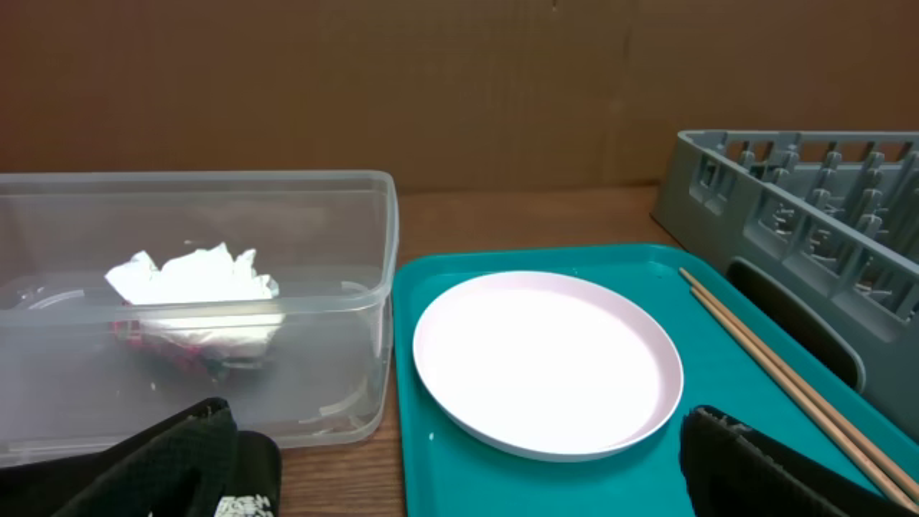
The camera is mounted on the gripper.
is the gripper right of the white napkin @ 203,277 yes
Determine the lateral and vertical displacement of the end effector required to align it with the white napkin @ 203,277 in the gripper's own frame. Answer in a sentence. To center the white napkin @ 203,277 on the tool axis, the gripper moves 18.2 cm to the left and 8.3 cm down.
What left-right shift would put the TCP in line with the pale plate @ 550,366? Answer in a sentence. The lateral move that lines the hand up with the pale plate @ 550,366 is 6.4 cm to the right.
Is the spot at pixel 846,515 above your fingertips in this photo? No.
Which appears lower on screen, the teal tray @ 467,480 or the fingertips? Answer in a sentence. The teal tray @ 467,480 is lower in the picture.
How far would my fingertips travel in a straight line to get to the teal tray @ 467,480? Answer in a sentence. Measured from the fingertips, the teal tray @ 467,480 is 19.1 cm away.
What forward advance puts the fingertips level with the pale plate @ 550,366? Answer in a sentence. The forward distance from the fingertips along the approach axis to the pale plate @ 550,366 is 19.8 cm.
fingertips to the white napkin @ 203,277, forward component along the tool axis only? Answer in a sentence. Measured along the approach axis, the fingertips are short of the white napkin @ 203,277 by 21.7 cm.
